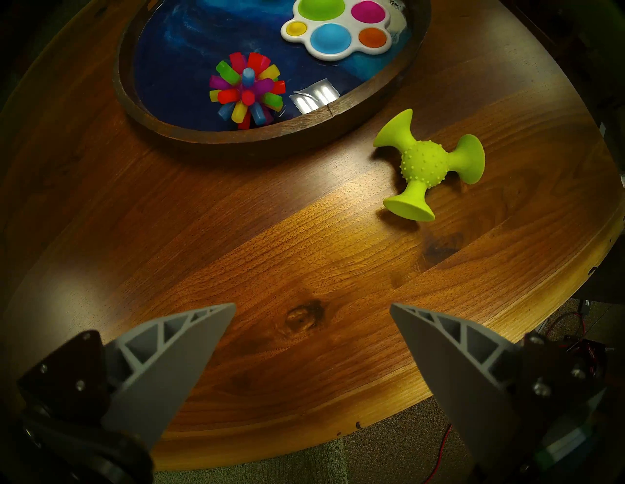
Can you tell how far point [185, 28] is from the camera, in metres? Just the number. 0.273
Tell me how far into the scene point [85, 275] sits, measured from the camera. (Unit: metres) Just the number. 0.279
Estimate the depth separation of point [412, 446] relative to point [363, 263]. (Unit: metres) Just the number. 0.661
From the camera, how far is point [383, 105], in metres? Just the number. 0.256
